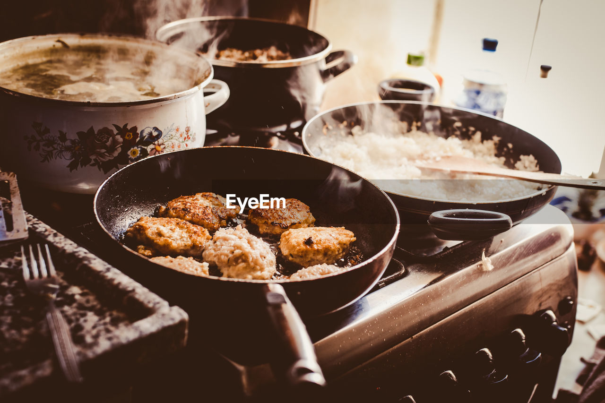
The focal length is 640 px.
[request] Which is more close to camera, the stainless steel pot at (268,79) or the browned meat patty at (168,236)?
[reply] Looks like the browned meat patty.
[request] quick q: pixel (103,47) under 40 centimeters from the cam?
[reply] No
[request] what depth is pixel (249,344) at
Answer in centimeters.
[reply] Estimated at 52.6 centimeters.
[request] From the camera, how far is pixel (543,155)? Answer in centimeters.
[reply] That's 84.0 centimeters.
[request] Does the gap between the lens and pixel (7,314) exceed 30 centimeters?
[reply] Yes
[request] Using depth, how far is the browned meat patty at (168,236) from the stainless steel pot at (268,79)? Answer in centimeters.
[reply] It comes to 25.7 centimeters.
